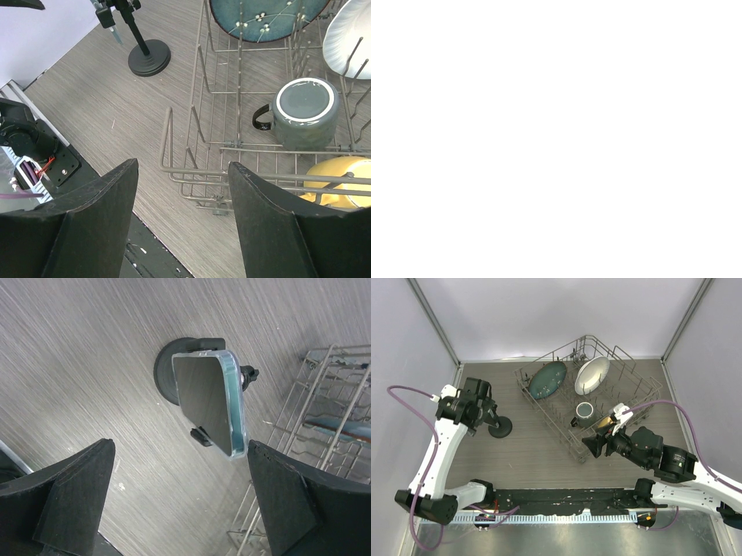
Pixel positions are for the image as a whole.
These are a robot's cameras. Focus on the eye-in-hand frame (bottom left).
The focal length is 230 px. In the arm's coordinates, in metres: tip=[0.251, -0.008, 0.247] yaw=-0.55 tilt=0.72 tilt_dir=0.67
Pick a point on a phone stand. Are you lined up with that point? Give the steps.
Phone stand: at (165, 374)
Going straight down, the gripper lands at: (139, 400)
Error right in the image ~ 0.040 m
Error up in the image ~ 0.043 m
Image right, in the arm's axes = (cos(yaw), sin(yaw)) = (cos(-0.55), sin(-0.55)) = (0.853, -0.523)
Image up, in the arm's axes = (-sin(yaw), cos(yaw)) = (0.523, 0.853)
Move = error right * image right + error up * image up = 0.040 * (0.853, -0.523) + 0.043 * (0.523, 0.853) = (0.057, 0.016) m
Goal = tip + move = (0.251, -0.008) + (0.057, 0.016) = (0.308, 0.008) m
Distance to move = sqrt(0.057**2 + 0.016**2) = 0.059 m
Lined up (within 0.02 m)? 0.059 >= 0.02, so no
